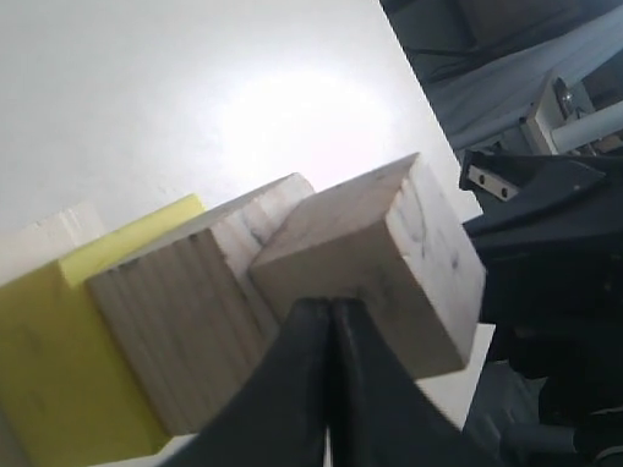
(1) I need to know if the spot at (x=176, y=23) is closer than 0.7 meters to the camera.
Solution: Yes.
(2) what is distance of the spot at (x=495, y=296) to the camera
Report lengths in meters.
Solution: Its depth is about 0.204 meters.
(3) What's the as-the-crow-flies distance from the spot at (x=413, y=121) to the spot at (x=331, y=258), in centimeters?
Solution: About 69.0 centimeters, straight-line.
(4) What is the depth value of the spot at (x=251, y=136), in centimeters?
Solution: Around 49.0 centimeters.
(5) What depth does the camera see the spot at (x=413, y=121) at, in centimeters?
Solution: It's about 79.0 centimeters away.
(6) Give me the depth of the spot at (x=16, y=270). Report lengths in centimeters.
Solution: I'd estimate 21.6 centimeters.
